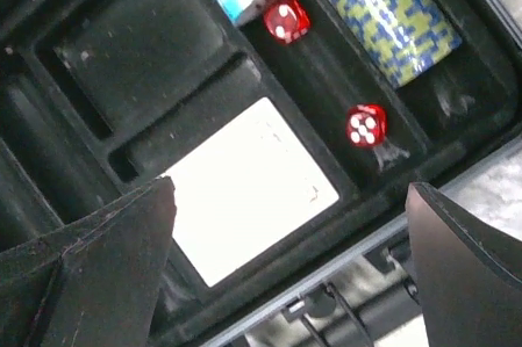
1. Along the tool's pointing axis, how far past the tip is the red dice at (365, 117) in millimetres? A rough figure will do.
Something like 88 mm.
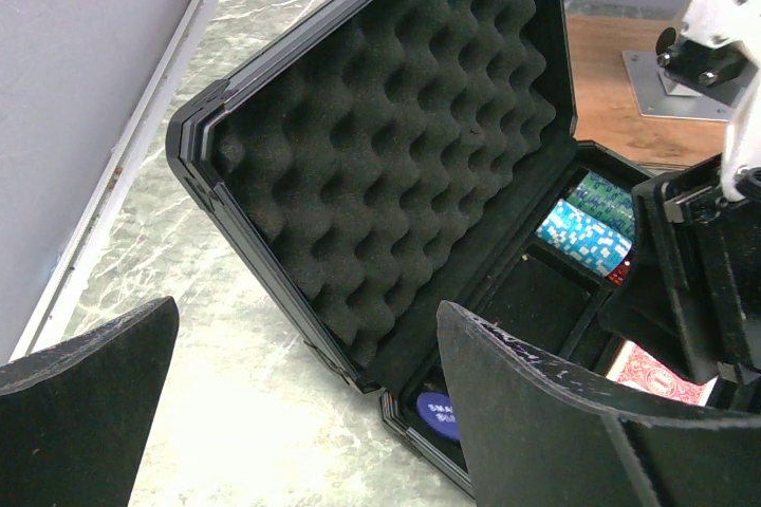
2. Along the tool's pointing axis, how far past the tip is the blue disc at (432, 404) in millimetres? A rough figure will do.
Something like 47 mm.
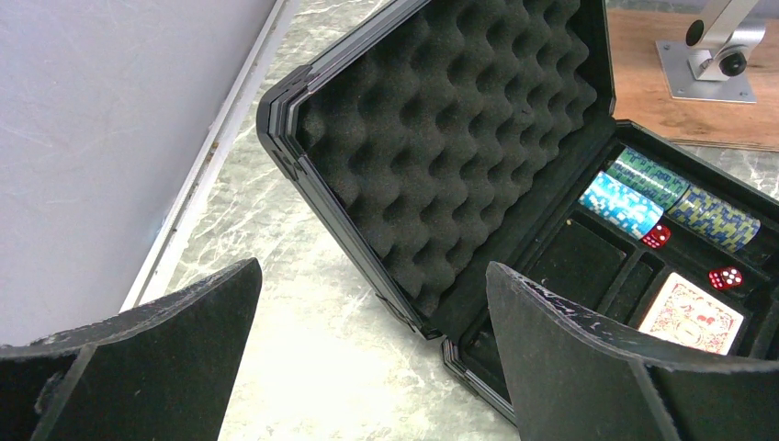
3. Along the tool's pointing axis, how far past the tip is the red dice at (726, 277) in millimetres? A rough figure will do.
Something like 112 mm.
